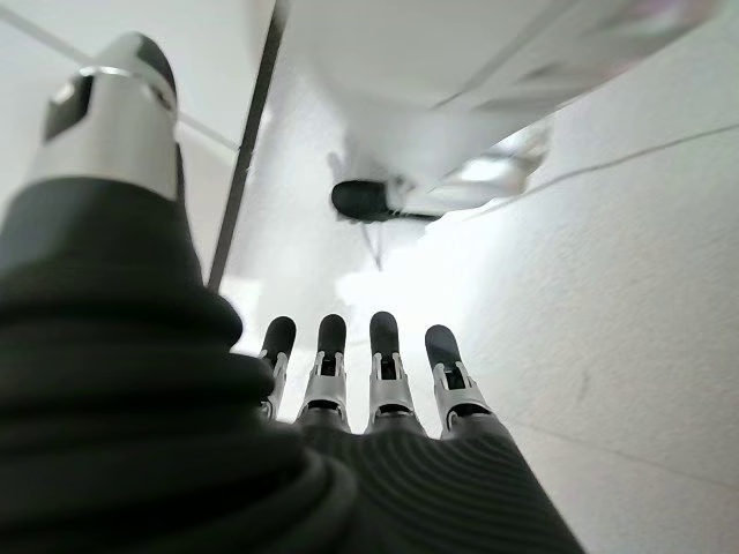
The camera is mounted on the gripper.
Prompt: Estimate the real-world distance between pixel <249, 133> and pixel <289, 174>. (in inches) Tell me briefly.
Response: Straight-line distance, pixel <249, 133> to pixel <289, 174>: 3.4 inches.

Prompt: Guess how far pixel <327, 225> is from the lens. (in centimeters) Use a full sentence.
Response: From the viewpoint of this photo, pixel <327, 225> is 59.9 centimeters away.

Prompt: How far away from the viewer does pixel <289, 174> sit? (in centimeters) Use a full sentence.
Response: From the lens, pixel <289, 174> is about 60.2 centimeters away.

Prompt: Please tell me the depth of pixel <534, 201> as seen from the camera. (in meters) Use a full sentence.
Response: The camera is separated from pixel <534, 201> by 0.586 meters.

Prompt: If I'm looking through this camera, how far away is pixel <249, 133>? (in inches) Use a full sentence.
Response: In camera coordinates, pixel <249, 133> has a depth of 22.2 inches.

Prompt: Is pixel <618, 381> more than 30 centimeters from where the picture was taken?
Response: yep

